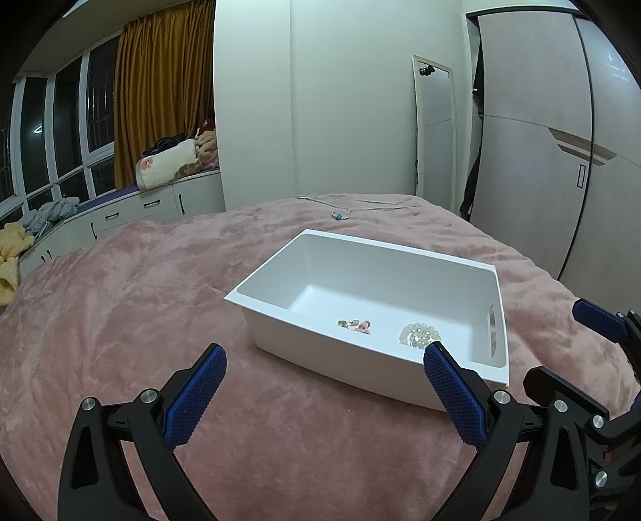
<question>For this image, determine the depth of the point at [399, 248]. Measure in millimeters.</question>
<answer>317</answer>
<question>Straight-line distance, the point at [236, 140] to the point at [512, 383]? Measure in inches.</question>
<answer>51.8</answer>
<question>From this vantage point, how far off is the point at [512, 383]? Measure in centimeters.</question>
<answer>21.9</answer>
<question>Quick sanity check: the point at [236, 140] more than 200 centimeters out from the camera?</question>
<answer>No</answer>
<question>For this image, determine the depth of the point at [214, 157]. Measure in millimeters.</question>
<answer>1331</answer>
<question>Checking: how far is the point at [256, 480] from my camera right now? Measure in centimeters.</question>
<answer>16.5</answer>
